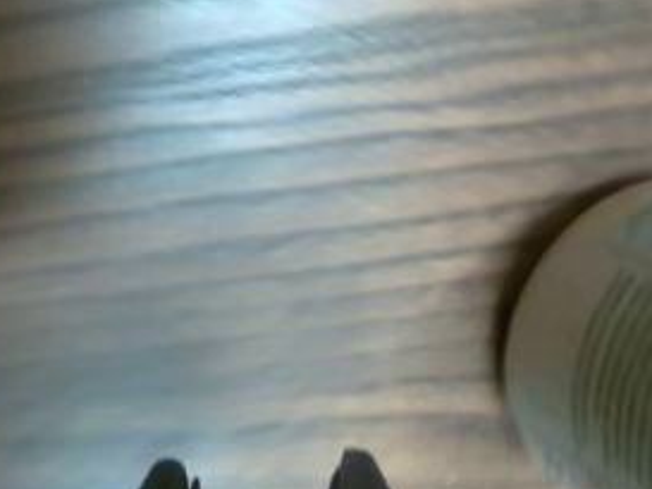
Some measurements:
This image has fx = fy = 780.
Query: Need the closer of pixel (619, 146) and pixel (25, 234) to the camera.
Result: Pixel (25, 234)
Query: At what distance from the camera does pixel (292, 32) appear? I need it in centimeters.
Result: 12.5 cm
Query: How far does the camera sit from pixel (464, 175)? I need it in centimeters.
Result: 14.2 cm
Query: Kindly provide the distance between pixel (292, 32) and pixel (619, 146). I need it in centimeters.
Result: 6.7 cm
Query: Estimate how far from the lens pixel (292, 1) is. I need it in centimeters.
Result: 12.3 cm
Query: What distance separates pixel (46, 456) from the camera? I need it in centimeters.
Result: 12.9 cm
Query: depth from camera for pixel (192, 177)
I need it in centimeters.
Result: 12.5 cm
